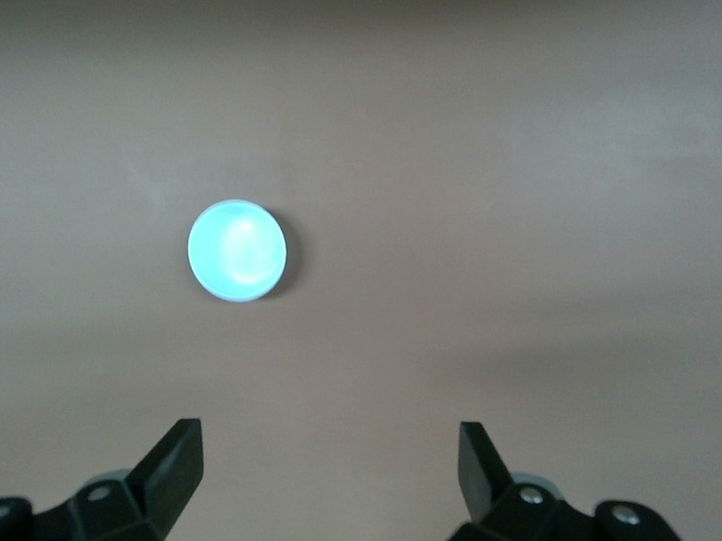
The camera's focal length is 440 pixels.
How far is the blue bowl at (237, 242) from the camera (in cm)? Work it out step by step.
Physical span ≈ 12.6 cm
Opposite edges: (237, 200), (237, 301)
Span in the image = 301 − 200 = 101 px
Distance from the camera = focal length × physical span ÷ span in the image = 440 × 12.6 ÷ 101 = 54.9 cm
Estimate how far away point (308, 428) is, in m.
0.59
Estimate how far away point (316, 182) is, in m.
0.56
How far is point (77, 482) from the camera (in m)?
0.61
